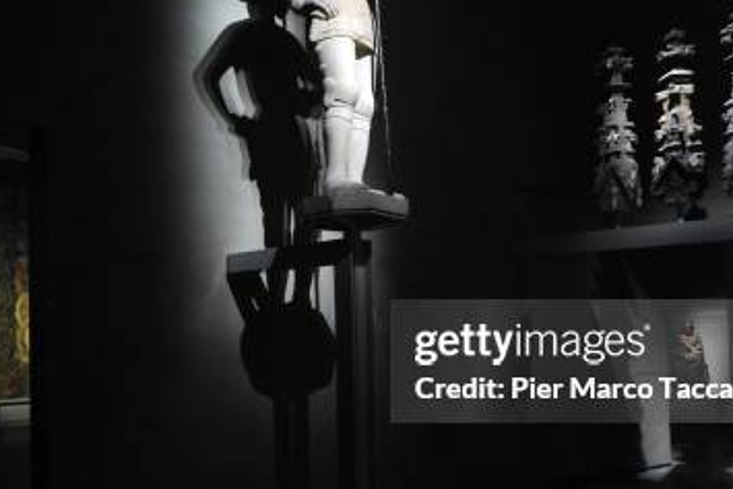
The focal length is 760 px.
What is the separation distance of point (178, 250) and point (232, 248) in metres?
0.25

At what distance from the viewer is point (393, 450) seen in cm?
359

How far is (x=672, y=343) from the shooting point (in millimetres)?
4479

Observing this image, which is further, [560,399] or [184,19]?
[560,399]

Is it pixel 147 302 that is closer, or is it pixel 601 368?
pixel 147 302

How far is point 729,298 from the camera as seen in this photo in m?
4.18

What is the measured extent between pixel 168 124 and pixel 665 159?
2.60 m

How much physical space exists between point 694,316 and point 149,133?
3112mm

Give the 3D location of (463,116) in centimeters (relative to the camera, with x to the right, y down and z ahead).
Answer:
(50, -67, 400)

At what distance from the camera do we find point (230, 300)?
9.86 feet

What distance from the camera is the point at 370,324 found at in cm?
269

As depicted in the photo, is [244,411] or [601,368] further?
[601,368]

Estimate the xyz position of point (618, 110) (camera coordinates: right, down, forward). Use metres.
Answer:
(1.35, -0.73, 4.26)

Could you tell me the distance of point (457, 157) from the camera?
156 inches

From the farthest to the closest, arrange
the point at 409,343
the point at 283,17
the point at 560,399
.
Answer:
the point at 560,399
the point at 409,343
the point at 283,17

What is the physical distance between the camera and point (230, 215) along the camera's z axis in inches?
120

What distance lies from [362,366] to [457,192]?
1.55m

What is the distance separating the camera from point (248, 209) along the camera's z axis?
310 centimetres

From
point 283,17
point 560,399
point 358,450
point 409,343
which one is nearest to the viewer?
point 358,450

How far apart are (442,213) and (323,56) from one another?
4.83 feet

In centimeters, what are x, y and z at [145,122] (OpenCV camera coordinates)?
(-84, -47, 281)

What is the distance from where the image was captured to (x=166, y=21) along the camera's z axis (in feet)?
9.48

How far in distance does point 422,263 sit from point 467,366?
1.93 feet
